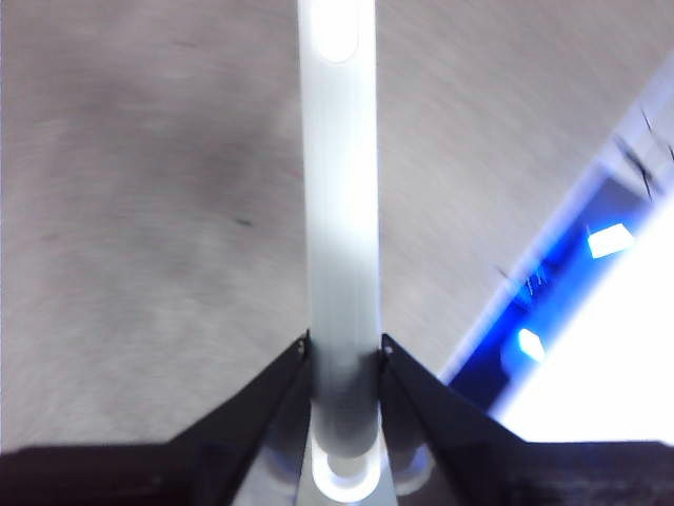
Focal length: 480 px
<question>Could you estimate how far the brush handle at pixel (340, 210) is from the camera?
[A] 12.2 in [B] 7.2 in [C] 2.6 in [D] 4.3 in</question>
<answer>[D] 4.3 in</answer>
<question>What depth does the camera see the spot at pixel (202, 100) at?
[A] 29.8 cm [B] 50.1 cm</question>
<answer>[A] 29.8 cm</answer>
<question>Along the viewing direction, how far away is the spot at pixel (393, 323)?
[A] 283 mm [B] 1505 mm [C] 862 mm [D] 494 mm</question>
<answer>[A] 283 mm</answer>
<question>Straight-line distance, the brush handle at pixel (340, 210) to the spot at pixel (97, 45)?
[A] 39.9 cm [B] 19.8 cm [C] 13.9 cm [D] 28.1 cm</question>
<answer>[D] 28.1 cm</answer>
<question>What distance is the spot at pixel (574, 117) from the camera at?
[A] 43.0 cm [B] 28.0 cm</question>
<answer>[B] 28.0 cm</answer>
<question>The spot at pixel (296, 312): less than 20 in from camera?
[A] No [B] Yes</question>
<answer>[B] Yes</answer>
